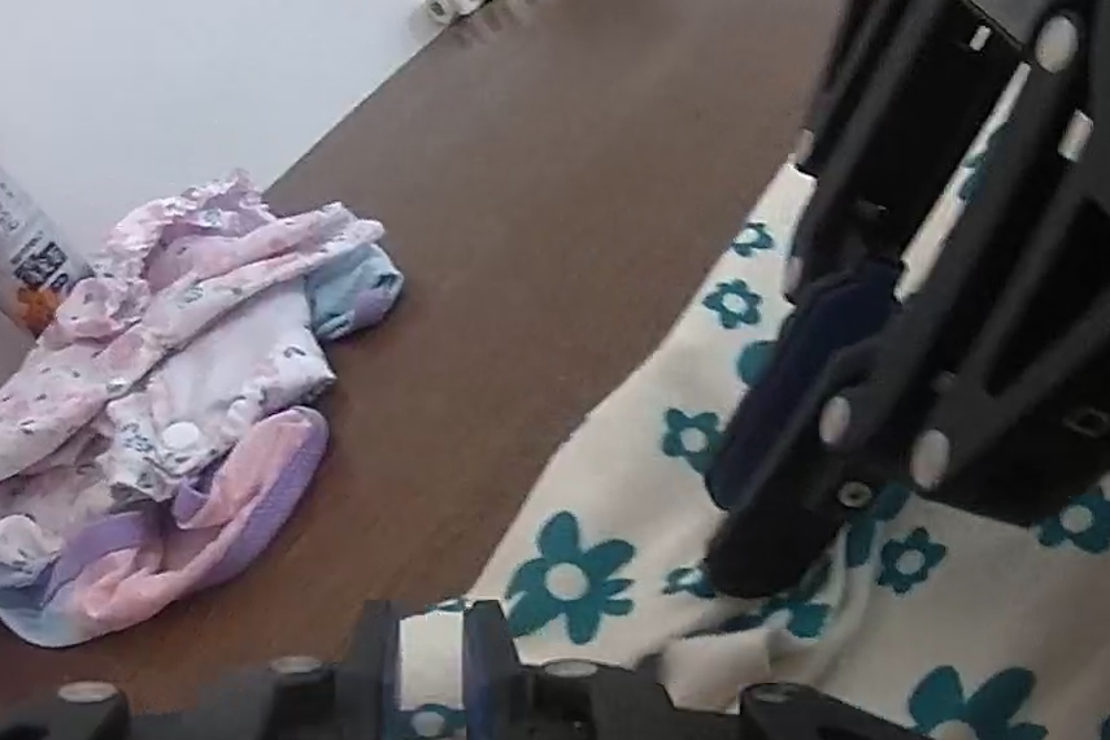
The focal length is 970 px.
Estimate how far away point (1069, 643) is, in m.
0.121
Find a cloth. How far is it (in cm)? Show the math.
Position in the image: (190, 339)
Endpoints: (20, 570), (287, 218)
Size in pixels = sqrt((287 - 20)^2 + (570 - 218)^2) = 442 px
Real size: about 18.9 cm
Depth = focal length * real size / size in pixels = 970 * 18.9 / 442 = 41.5 cm
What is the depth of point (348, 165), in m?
0.596
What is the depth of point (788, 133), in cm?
29.8
